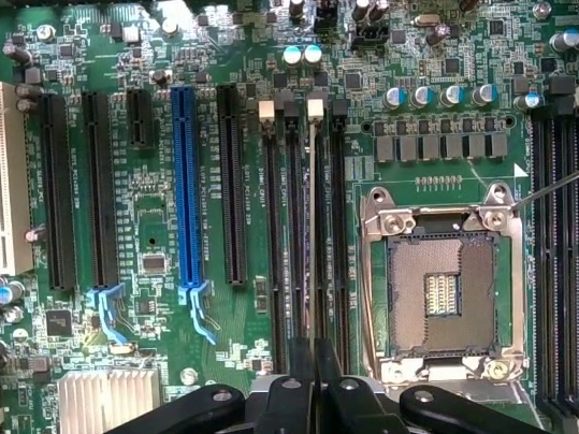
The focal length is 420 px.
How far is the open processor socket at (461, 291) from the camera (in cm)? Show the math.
True size: about 7.7 cm
Edge pixels: (360, 295), (523, 290)
Apparent size = sqrt((523 - 360)^2 + (295 - 290)^2) = 163 px
Depth = focal length * true size / apparent size = 420 * 7.7 / 163 = 19.8 cm
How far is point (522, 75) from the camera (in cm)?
19.4
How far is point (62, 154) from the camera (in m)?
0.195
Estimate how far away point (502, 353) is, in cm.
19.7
